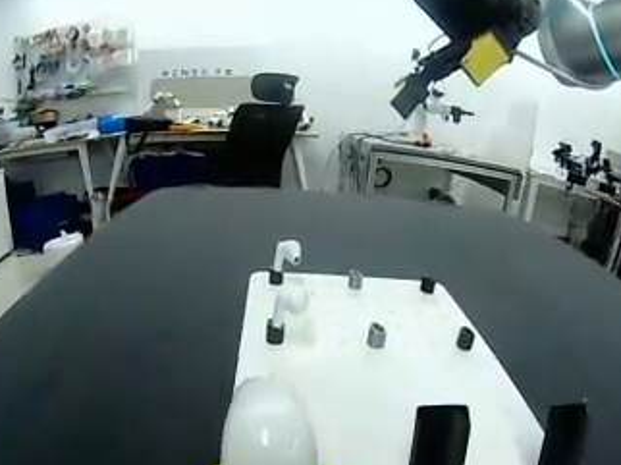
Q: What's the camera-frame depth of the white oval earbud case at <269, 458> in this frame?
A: 82 millimetres
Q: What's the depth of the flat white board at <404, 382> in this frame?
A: 200 millimetres
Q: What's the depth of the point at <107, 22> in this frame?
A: 2658 millimetres
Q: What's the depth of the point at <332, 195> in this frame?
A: 672 millimetres
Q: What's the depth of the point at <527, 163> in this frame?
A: 2581 millimetres
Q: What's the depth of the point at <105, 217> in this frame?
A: 2503 millimetres
